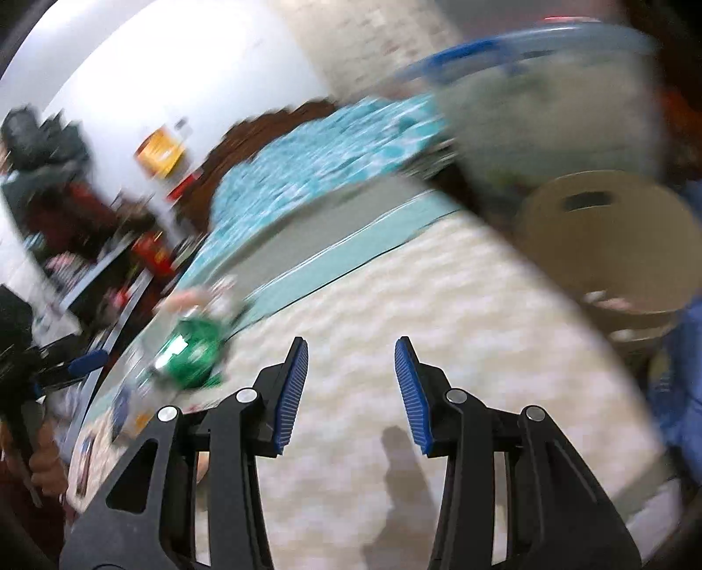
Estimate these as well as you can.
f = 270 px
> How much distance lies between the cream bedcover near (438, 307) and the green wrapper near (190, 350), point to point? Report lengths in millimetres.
About 264 mm, straight-line.
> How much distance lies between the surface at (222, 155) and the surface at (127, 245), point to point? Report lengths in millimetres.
About 1130 mm, straight-line.
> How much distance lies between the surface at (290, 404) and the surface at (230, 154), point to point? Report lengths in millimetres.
About 2462 mm, straight-line.
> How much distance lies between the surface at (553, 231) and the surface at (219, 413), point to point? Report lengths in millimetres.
About 328 mm, straight-line.
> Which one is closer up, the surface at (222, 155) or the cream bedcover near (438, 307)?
The cream bedcover near (438, 307) is nearer the lens.
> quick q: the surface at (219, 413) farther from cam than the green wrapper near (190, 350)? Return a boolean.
False
